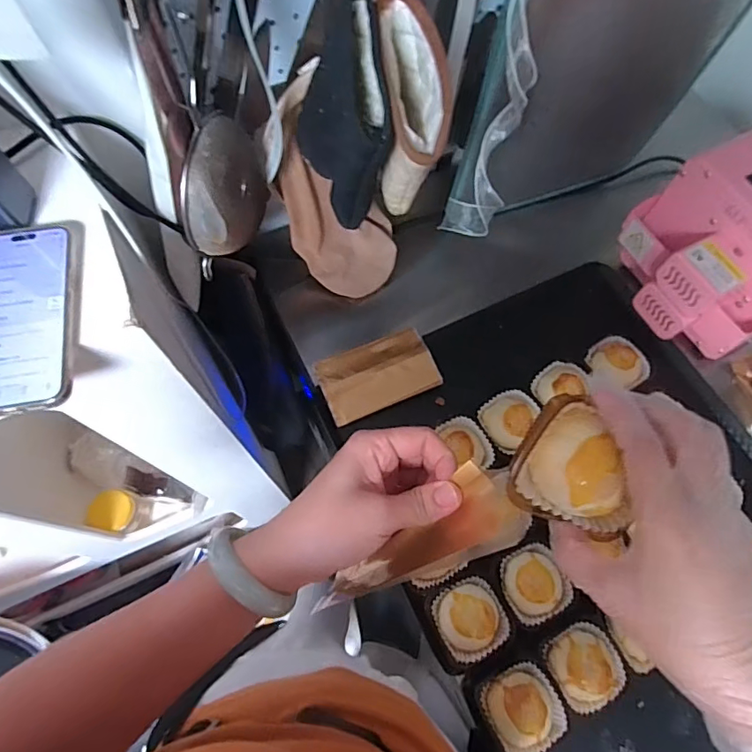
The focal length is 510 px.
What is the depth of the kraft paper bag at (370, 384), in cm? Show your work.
Edges: (324, 398), (430, 352)
Actual size ≈ 14.0 cm
Size in the image = √((430 - 324)² + (398 - 352)²) = 116 px
Distance from the camera = focal length × actual size / size in the image = 510 × 14.0 / 116 = 61.6 cm
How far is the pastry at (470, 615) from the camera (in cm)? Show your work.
Edges: (451, 585), (488, 655)
Actual size ≈ 7.6 cm
Size in the image = √((488 - 451)² + (655 - 585)²) = 79 px
Distance from the camera = focal length × actual size / size in the image = 510 × 7.6 / 79 = 49.1 cm
